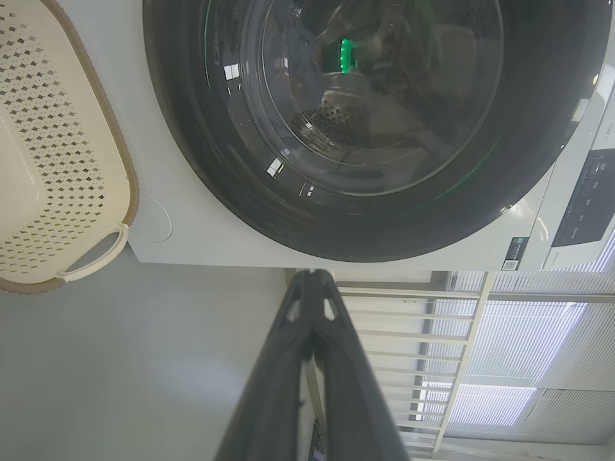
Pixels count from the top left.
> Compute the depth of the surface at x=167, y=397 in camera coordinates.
Roughly 0.711 m from the viewpoint.
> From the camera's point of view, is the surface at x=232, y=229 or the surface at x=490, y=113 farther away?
That would be the surface at x=232, y=229.
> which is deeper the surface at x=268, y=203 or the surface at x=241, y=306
The surface at x=241, y=306 lies farther out.
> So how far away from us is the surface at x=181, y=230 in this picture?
Estimated at 0.517 m.
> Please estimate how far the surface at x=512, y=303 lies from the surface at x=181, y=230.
That's roughly 1.632 m.
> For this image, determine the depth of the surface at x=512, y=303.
Estimated at 1.521 m.
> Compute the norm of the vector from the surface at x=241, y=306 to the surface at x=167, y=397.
That's roughly 0.443 m.
